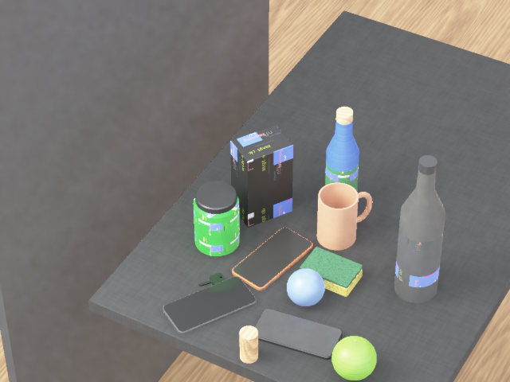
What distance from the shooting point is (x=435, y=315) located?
266.1 centimetres

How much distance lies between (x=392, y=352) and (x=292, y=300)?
0.656 feet

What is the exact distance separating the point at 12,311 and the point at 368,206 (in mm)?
697

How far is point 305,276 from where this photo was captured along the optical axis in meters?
2.64

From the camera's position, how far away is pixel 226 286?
2.70 m

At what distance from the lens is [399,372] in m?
2.56

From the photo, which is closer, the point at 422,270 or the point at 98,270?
the point at 422,270

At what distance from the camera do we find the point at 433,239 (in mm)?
2580

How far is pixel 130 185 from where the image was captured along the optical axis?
3.12 metres

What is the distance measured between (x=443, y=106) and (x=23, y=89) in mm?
903

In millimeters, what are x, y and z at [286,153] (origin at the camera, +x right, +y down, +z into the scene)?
(57, -67, 2750)

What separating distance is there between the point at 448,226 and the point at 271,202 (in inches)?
13.06

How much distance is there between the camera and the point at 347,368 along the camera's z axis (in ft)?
8.24

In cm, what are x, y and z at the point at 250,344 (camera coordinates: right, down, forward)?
(-0.7, 25.7, 254.7)

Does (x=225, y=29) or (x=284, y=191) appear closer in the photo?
(x=284, y=191)

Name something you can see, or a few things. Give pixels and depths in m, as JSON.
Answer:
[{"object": "cylinder", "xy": [249, 344], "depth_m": 2.547}, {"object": "phone", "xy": [209, 305], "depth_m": 2.669}]

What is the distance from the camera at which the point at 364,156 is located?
9.745ft

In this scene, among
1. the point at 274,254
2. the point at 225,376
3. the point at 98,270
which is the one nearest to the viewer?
the point at 274,254
